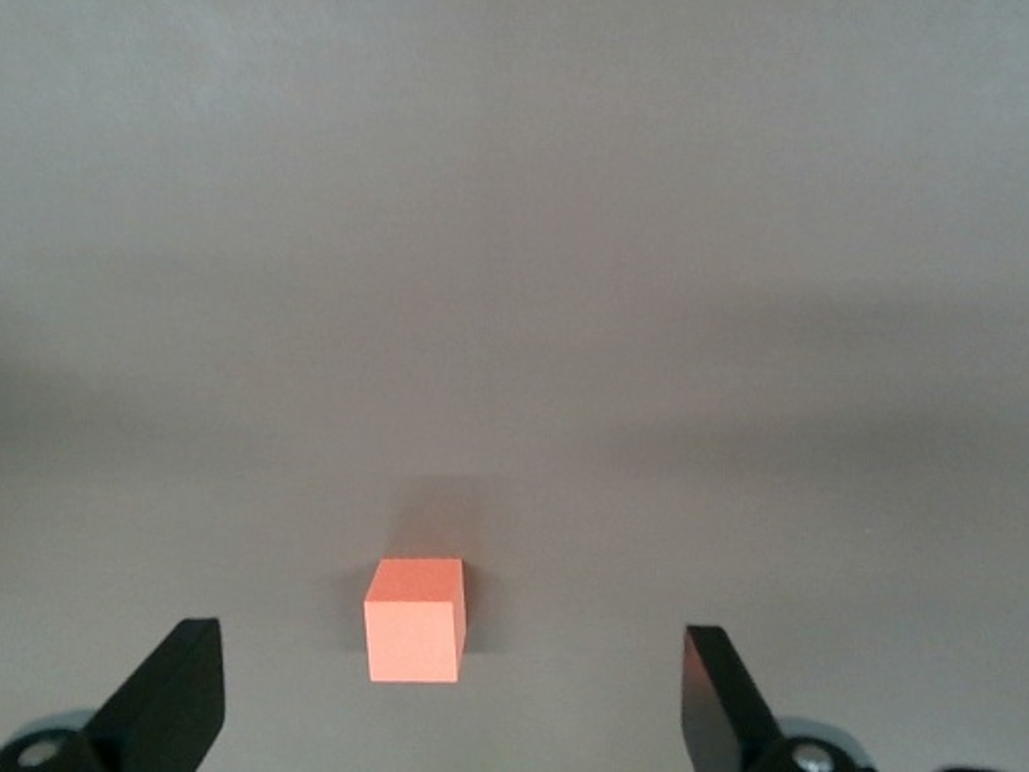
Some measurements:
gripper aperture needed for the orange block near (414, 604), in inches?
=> about 2.7 inches
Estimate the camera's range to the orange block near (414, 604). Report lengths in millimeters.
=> about 527 millimeters
